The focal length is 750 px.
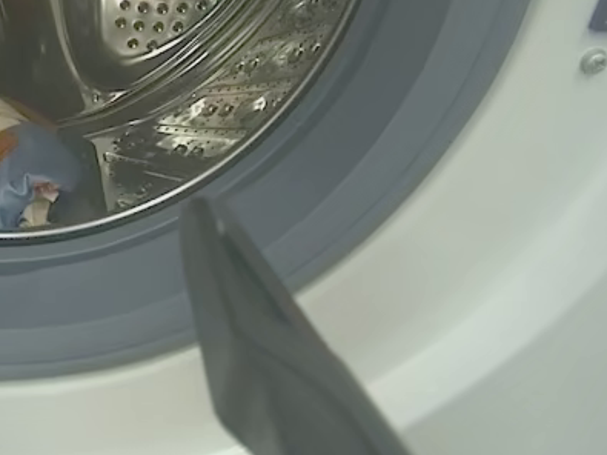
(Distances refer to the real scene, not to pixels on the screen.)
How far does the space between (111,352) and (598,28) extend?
8.08 inches

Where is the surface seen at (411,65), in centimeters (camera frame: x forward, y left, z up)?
(27.0, -3.5, 5.4)

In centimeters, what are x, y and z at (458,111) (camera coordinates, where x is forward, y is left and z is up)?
(28.2, -5.1, 4.0)

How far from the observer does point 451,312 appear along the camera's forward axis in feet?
1.108

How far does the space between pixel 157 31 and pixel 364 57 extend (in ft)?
1.131

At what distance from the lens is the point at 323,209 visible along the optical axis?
288 millimetres

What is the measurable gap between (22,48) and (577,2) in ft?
1.333

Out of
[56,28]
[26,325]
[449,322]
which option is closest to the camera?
[26,325]

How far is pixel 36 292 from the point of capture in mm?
291

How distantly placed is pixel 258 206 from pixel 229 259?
20.7cm

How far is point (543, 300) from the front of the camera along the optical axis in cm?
33.2

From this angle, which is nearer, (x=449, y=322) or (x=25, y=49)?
(x=449, y=322)

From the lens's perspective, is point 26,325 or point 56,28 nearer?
point 26,325

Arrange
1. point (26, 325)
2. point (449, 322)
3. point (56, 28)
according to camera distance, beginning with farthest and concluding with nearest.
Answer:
point (56, 28) → point (449, 322) → point (26, 325)

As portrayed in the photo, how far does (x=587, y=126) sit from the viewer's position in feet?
0.999

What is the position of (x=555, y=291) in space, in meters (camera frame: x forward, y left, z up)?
(0.330, -0.091, -0.023)

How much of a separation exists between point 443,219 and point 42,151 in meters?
0.234

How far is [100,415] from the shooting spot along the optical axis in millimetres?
316

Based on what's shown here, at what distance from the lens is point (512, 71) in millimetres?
283

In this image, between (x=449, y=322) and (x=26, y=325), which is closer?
(x=26, y=325)

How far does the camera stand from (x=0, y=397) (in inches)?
11.62

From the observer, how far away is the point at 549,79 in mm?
288

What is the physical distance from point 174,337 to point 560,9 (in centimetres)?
17.6
